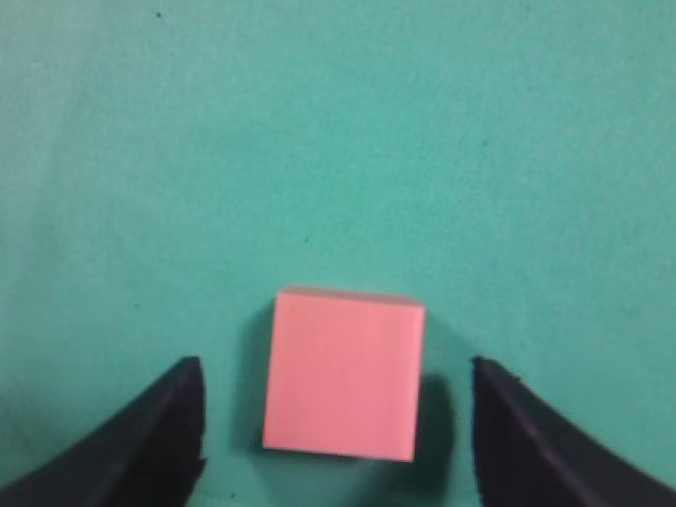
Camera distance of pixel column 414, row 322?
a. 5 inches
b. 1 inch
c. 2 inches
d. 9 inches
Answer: a.
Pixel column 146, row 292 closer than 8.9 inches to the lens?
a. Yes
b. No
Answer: a.
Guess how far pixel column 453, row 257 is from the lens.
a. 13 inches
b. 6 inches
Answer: b.
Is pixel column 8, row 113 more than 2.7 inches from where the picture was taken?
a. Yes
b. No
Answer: a.
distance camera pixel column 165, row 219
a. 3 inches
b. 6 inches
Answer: b.
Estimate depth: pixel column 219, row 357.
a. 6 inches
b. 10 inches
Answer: a.
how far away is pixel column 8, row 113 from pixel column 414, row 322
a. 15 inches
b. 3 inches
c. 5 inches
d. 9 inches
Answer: c.
